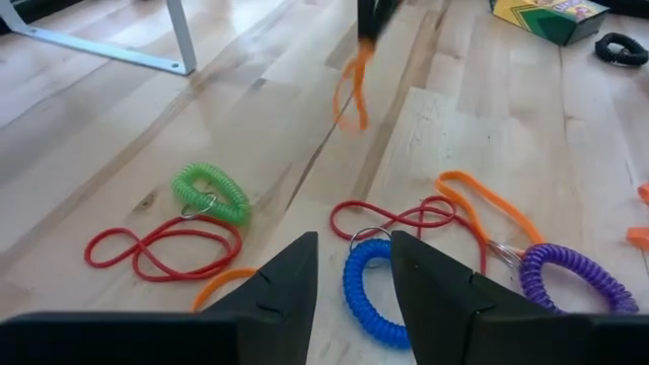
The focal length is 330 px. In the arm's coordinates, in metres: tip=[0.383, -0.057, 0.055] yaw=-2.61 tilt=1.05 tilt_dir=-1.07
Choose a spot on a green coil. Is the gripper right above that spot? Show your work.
Green coil: pixel (211, 193)
Where the gripper would land: (340, 316)
Error right in the picture ≈ -0.081 m
Error up in the picture ≈ 0.075 m
Picture right, in the arm's axes = (cos(yaw), sin(yaw)) = (cos(-2.61), sin(-2.61)) = (-0.862, -0.507)
Picture up, in the arm's axes = (-sin(yaw), cos(yaw)) = (0.507, -0.862)
Move = error right · picture right + error up · picture up = -0.081 · (-0.862, -0.507) + 0.075 · (0.507, -0.862) = (0.108, -0.024) m
Goal = tip + move = (0.383, -0.057) + (0.108, -0.024) = (0.491, -0.081) m
Distance to move = √(0.108² + (-0.024)²) = 0.111 m
Lined up (within 0.02 m)? 0.111 ≥ 0.02, so no
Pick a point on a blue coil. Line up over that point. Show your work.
Blue coil: pixel (370, 289)
Where the gripper would land: (340, 316)
Error right in the picture ≈ 0.017 m
Error up in the picture ≈ 0.015 m
Picture right, in the arm's axes = (cos(yaw), sin(yaw)) = (cos(-2.61), sin(-2.61)) = (-0.862, -0.507)
Picture up, in the arm's axes = (-sin(yaw), cos(yaw)) = (0.507, -0.862)
Move = error right · picture right + error up · picture up = 0.017 · (-0.862, -0.507) + 0.015 · (0.507, -0.862) = (-0.007, -0.022) m
Goal = tip + move = (0.383, -0.057) + (-0.007, -0.022) = (0.376, -0.079) m
Distance to move = √((-0.007)² + (-0.022)²) = 0.023 m
Lined up already (within 0.02 m)? 0.023 ≥ 0.02, so no
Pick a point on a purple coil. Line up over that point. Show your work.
Purple coil: pixel (573, 279)
Where the gripper would land: (340, 316)
Error right in the picture ≈ 0.131 m
Error up in the picture ≈ 0.022 m
Picture right, in the arm's axes = (cos(yaw), sin(yaw)) = (cos(-2.61), sin(-2.61)) = (-0.862, -0.507)
Picture up, in the arm's axes = (-sin(yaw), cos(yaw)) = (0.507, -0.862)
Move = error right · picture right + error up · picture up = 0.131 · (-0.862, -0.507) + 0.022 · (0.507, -0.862) = (-0.102, -0.085) m
Goal = tip + move = (0.383, -0.057) + (-0.102, -0.085) = (0.281, -0.142) m
Distance to move = √((-0.102)² + (-0.085)²) = 0.133 m
Lined up already (within 0.02 m)? 0.133 ≥ 0.02, so no
